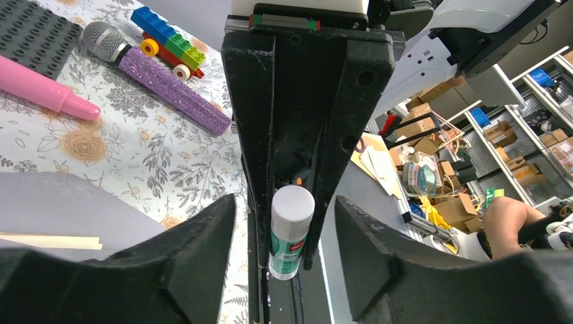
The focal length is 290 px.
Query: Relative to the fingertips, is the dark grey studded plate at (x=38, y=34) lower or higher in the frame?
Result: Higher.
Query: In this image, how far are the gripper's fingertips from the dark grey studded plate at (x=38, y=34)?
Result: 43 cm.
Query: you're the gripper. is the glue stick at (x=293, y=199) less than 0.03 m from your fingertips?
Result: Yes.
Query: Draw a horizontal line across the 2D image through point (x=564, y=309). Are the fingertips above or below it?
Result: Above.
